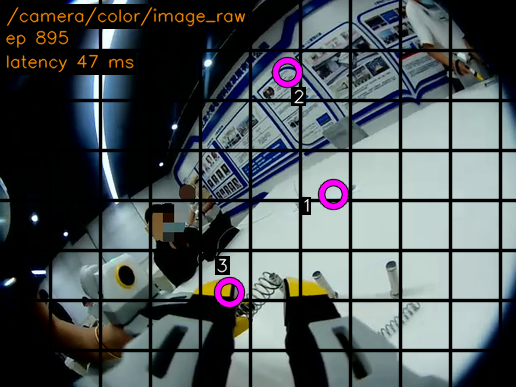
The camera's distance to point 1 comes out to 0.50 m.
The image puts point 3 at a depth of 0.08 m.
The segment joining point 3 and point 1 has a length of 0.50 m.
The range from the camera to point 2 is 1.71 m.
